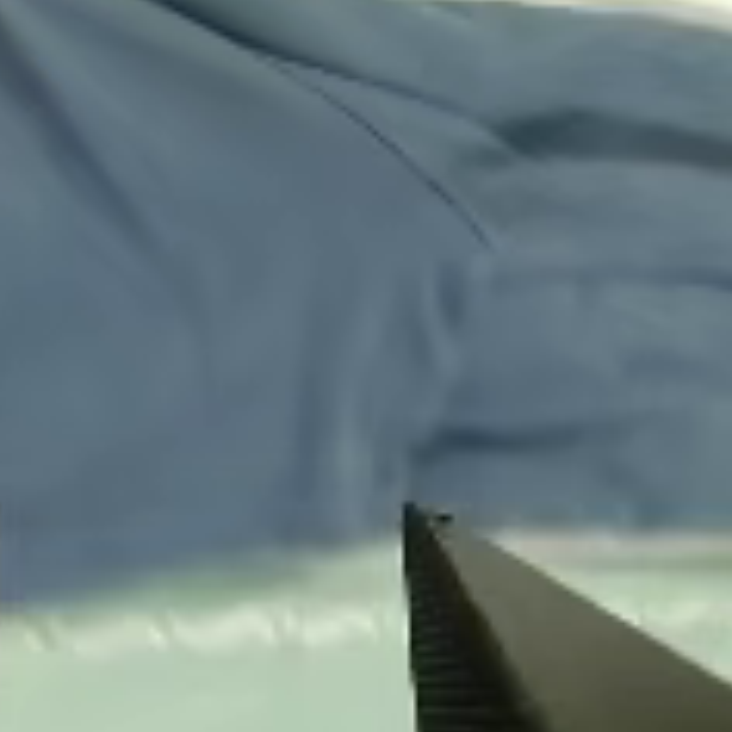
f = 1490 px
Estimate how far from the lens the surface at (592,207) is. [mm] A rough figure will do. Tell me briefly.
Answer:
Close to 461 mm.
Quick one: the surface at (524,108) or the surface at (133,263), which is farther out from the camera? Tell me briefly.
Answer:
The farther one is the surface at (524,108).
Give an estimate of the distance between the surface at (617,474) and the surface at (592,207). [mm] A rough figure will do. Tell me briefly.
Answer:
Straight line: 83 mm.
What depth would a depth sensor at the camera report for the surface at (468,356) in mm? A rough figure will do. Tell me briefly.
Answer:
Looks like 437 mm.
